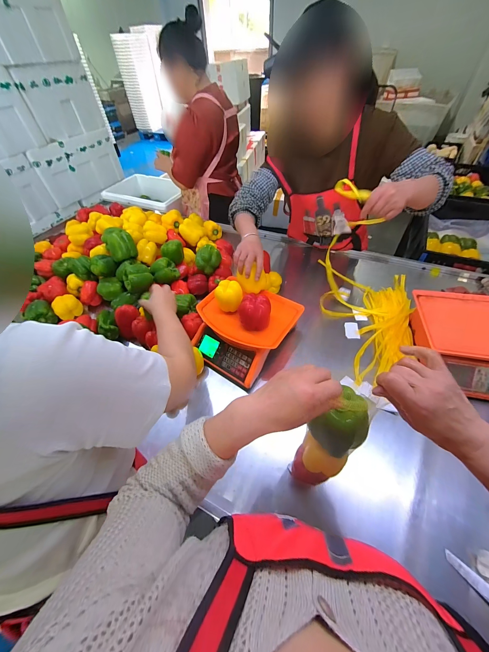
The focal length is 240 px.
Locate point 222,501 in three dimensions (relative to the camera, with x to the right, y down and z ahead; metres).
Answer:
(-0.051, 0.401, 0.558)

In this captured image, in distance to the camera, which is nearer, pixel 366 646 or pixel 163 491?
pixel 366 646

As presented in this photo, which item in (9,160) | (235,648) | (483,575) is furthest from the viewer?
(9,160)

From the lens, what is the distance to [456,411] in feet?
0.952

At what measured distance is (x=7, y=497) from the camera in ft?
0.827

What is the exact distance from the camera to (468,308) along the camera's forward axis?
738 millimetres

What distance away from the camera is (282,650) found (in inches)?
6.92

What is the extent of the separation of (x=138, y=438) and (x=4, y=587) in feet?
0.752

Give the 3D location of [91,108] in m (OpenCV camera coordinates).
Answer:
(-1.034, -1.467, 1.648)

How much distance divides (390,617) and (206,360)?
2.024 ft

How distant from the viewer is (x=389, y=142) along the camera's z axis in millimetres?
752

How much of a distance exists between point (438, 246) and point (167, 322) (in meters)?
1.396

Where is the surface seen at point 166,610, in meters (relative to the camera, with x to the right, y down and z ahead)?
(-0.058, 0.213, 0.183)

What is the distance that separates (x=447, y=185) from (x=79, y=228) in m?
1.452

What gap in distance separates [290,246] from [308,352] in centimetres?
66.4

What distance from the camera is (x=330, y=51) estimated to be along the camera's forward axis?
0.622 meters

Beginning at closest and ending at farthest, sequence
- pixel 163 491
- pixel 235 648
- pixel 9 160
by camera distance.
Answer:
pixel 235 648, pixel 163 491, pixel 9 160

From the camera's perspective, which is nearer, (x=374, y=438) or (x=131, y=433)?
(x=131, y=433)

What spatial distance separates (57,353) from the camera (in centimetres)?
25.5

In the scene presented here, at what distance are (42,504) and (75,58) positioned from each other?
2.325 metres

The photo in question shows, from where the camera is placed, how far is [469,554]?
1.569 ft

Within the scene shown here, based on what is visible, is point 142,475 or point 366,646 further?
point 142,475

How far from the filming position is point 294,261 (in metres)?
1.240
